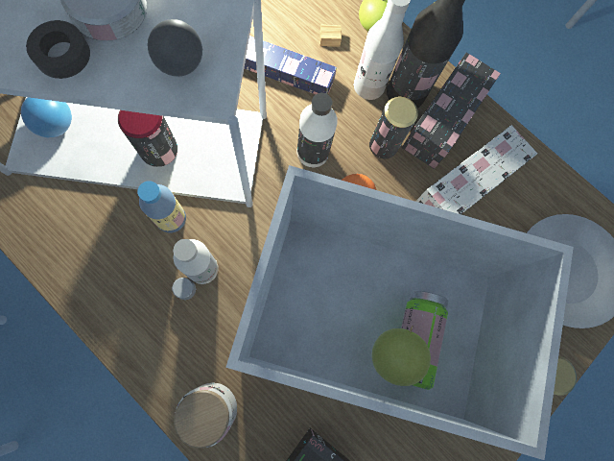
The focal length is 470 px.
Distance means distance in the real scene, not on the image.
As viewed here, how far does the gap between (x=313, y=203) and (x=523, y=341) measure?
13.64 inches

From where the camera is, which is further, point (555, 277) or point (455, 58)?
point (455, 58)

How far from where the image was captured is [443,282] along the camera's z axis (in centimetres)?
79.9

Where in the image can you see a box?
(480,173)

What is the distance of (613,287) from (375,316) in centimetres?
41.7

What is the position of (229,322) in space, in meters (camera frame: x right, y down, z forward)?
(-0.127, 0.150, 0.764)

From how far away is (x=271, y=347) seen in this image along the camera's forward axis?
2.480 ft

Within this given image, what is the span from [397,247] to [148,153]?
1.431ft

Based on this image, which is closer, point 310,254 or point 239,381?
point 239,381

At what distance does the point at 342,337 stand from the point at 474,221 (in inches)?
11.64

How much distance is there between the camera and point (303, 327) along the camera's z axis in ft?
2.514

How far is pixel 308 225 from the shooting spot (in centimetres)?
80.9

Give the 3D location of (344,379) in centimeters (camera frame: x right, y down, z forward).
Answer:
(6.1, 24.0, 75.0)

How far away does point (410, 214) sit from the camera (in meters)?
0.620

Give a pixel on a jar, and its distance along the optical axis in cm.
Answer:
[205,415], 62.8 cm

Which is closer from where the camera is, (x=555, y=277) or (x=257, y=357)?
(x=555, y=277)

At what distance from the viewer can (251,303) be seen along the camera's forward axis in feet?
1.826

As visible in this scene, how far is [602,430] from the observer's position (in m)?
1.507

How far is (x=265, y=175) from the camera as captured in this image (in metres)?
0.830
